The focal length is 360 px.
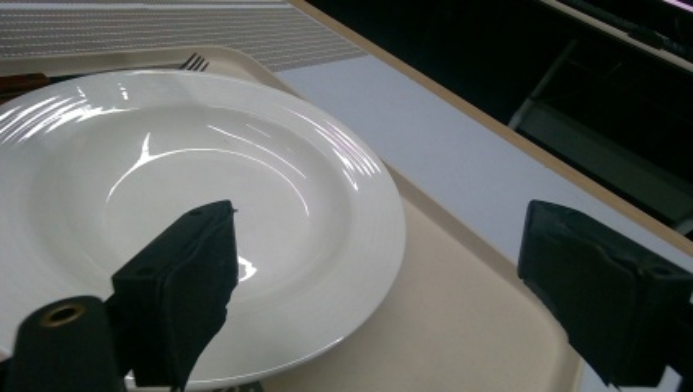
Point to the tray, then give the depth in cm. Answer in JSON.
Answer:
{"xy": [456, 319], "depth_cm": 21.0}

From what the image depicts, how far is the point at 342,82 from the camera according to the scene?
1.313 feet

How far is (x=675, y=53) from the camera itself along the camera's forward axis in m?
1.079

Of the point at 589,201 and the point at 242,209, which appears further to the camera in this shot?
the point at 589,201

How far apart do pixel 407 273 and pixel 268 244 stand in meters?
0.088

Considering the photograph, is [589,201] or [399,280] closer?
[399,280]

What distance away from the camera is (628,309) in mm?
63

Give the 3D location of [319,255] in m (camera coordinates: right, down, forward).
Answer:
(-0.015, 0.034, 0.200)

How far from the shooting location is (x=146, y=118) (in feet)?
0.712

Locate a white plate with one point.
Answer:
[188, 203]

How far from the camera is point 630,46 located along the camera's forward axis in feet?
3.279

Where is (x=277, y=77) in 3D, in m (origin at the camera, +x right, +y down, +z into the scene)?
(-0.065, -0.111, 0.334)

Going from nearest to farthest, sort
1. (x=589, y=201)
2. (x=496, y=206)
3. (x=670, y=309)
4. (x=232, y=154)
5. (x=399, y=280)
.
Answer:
(x=670, y=309) → (x=399, y=280) → (x=232, y=154) → (x=496, y=206) → (x=589, y=201)

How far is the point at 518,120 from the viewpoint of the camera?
1.636 m

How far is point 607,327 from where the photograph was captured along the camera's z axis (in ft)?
0.223

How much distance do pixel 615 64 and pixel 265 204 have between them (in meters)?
1.715

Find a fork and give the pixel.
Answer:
(193, 62)

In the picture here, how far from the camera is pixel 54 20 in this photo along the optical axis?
0.300 metres

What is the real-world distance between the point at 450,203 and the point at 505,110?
61.37 inches

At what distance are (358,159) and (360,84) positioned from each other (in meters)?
0.204
